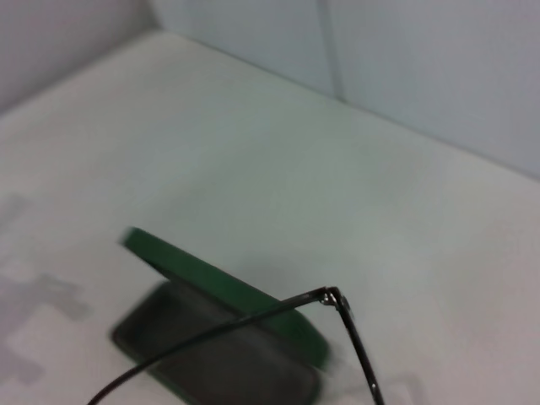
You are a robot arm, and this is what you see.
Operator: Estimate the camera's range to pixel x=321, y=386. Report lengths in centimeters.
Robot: Seen from the camera, pixel x=321, y=386 lies at a depth of 33.2 centimeters.
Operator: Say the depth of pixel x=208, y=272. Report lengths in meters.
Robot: Measured from the camera, pixel x=208, y=272 is 0.315 meters away.
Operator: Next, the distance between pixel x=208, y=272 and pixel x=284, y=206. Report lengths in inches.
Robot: Going straight from pixel x=208, y=272 to pixel x=284, y=206 covers 6.5 inches.
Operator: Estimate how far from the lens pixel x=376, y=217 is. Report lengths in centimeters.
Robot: Looking through the camera, pixel x=376, y=217 is about 43.3 centimeters away.
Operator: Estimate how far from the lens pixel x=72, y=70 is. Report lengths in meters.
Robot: Seen from the camera, pixel x=72, y=70 lies at a depth of 0.756 meters.
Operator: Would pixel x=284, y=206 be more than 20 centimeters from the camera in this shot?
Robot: Yes
